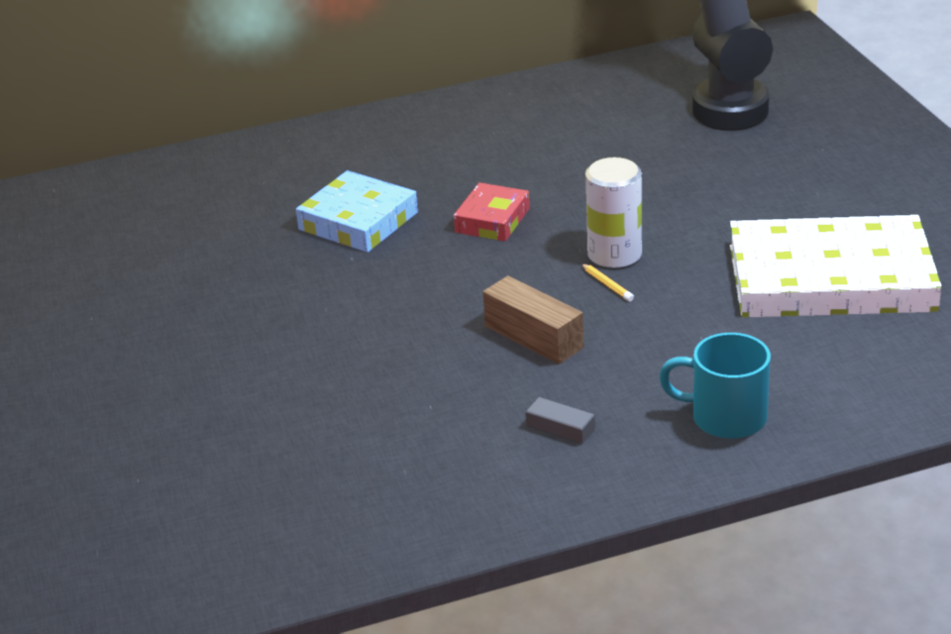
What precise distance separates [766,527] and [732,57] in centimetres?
91.1

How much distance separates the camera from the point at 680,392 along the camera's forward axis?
1936 mm

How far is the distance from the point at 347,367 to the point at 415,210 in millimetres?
333

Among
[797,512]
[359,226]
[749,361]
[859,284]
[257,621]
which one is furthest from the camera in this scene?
[797,512]

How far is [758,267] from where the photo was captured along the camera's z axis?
6.917ft

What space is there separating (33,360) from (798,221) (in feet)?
3.05

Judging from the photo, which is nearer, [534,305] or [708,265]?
[534,305]

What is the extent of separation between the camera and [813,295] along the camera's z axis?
2.07 m

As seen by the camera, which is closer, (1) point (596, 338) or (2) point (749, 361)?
(2) point (749, 361)

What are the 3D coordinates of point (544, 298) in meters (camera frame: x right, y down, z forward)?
(0.079, -0.021, 2.056)

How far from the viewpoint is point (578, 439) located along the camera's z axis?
191.4 centimetres

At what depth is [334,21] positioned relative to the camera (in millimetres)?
2488

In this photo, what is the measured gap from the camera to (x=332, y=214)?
2266mm

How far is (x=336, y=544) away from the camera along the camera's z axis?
180.7 cm

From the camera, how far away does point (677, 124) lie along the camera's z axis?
2471mm

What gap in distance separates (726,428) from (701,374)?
0.218 ft

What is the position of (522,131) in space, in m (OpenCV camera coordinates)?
(0.065, -0.256, 2.480)
